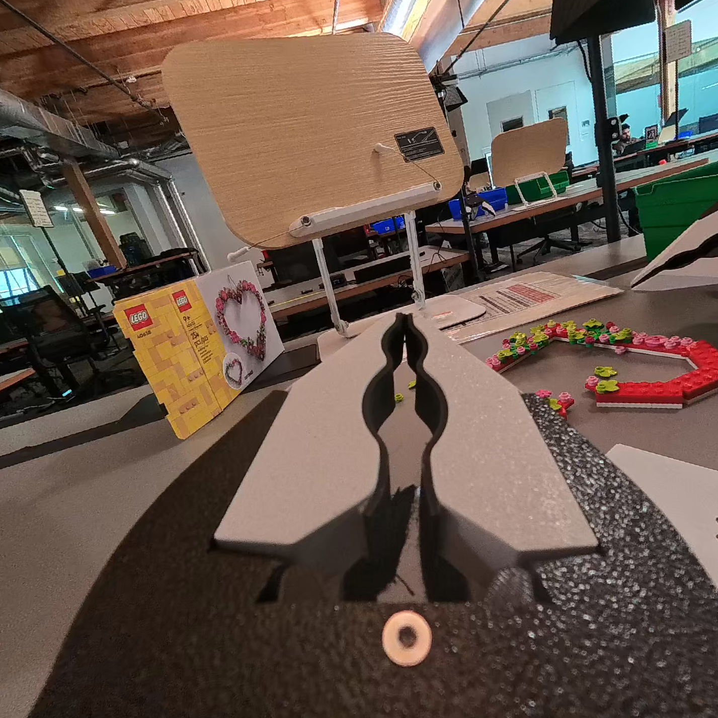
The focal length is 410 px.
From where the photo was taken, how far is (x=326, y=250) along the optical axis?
2.914 m

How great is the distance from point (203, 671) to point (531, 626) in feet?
0.129

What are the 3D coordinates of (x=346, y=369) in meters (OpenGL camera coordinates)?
(-0.002, -0.003, -0.104)

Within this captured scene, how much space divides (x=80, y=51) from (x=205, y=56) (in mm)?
5838

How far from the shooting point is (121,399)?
25.16 inches

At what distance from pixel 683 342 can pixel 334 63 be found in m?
0.511

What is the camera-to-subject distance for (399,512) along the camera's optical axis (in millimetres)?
230

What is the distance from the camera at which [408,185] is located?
1.760 feet

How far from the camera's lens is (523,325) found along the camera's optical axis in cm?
43.8

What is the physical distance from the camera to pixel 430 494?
72mm

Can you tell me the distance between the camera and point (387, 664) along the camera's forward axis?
0.048 m

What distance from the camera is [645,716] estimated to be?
0.133ft

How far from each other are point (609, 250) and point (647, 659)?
2.398 feet

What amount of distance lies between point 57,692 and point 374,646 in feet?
0.124

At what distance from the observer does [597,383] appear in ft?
0.851

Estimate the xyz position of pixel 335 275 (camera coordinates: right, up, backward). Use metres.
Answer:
(-0.090, 0.375, -1.843)

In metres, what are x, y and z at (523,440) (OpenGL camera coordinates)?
(0.034, -0.017, -0.080)

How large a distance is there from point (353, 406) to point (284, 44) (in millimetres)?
567
